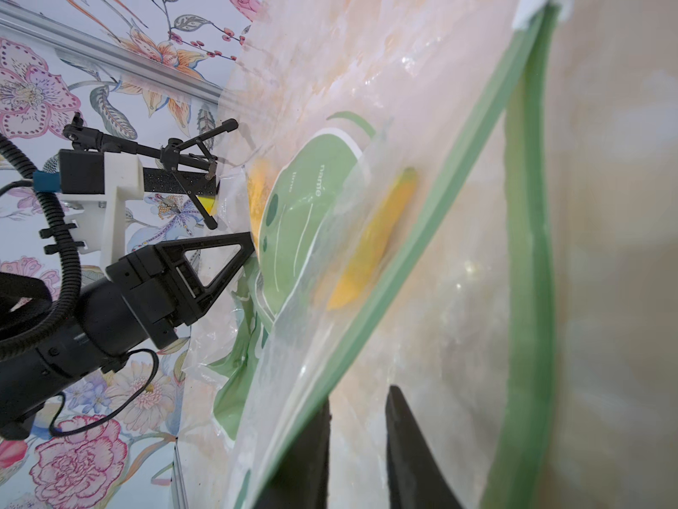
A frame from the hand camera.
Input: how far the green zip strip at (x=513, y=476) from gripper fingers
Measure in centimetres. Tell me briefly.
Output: 4.7 centimetres in a straight line.
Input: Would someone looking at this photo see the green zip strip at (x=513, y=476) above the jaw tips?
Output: No.
